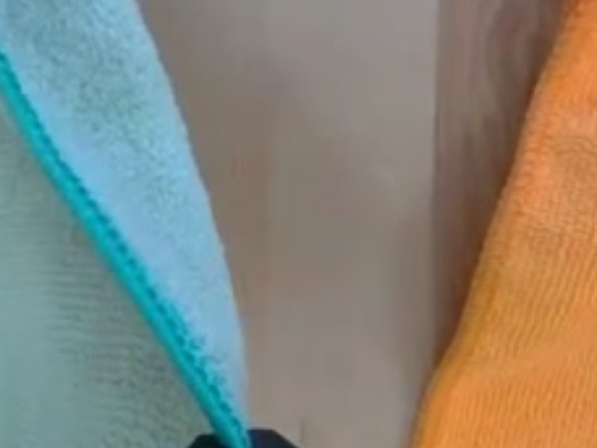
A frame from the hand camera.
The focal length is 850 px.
the surface at x=263, y=370 camera distance (inches): 10
the surface at x=265, y=260 z-depth (inches): 9
measured depth of the surface at x=462, y=103 (inches): 9
the surface at x=213, y=134 camera range (inches): 9
